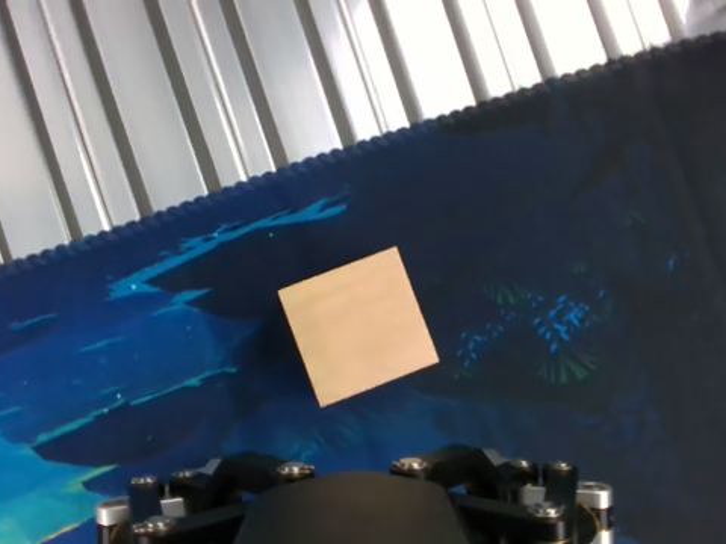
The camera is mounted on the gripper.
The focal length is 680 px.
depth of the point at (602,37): 16 inches.
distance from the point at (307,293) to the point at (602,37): 9 inches.
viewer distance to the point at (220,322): 15 inches.
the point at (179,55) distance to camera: 15 inches.
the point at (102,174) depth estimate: 15 inches.
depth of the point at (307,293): 13 inches.
